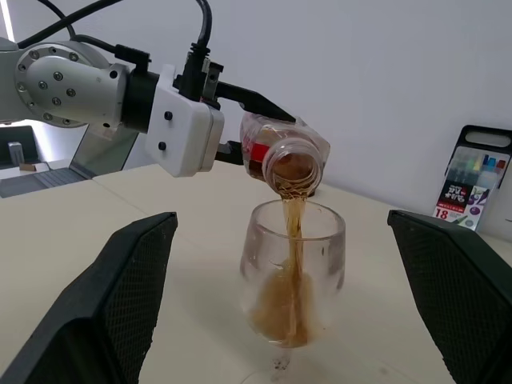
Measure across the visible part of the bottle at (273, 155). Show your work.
True size: about 5.7 cm
Endpoints: (242, 152), (325, 162)
Size in pixels = sqrt((325 - 242)^2 + (162 - 152)^2) = 84 px
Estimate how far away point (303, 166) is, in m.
0.19
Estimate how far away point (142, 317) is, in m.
0.07
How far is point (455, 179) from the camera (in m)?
0.50
